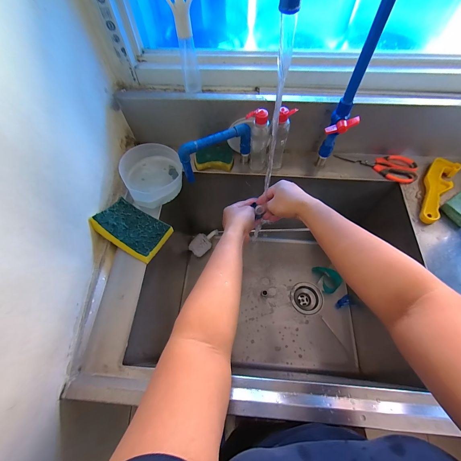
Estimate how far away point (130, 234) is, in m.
0.502
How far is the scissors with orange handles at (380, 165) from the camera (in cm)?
63.0
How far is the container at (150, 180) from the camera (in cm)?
58.1
